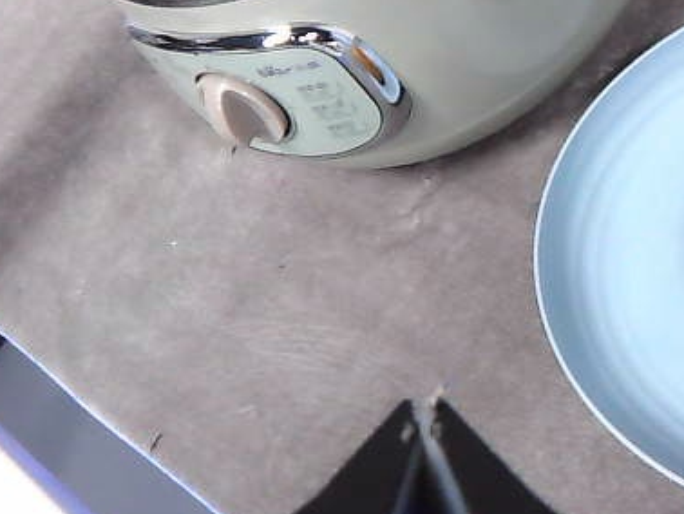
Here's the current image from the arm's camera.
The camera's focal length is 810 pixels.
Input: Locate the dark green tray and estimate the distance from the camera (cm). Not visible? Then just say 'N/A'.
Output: N/A
Input: Give the pixel coordinates of the sage-green steamer. Not visible? Then just say 'N/A'.
Output: 446,13
Input: Give a pixel on a light-blue plate, and its distance along the optical axis in cm. Not visible? Then just say 'N/A'.
Output: 645,266, 30.5cm
Input: Work out which of pixel 674,15 and pixel 80,212 is closer to the camera. Answer in a sentence.
Output: Of pixel 674,15 and pixel 80,212, the camera is closer to pixel 674,15.
Input: Judging from the image, how far is pixel 592,22 from pixel 125,377? Answer in cm. Answer in a sentence.
Output: The estimated distance from pixel 125,377 to pixel 592,22 is 27.8cm.
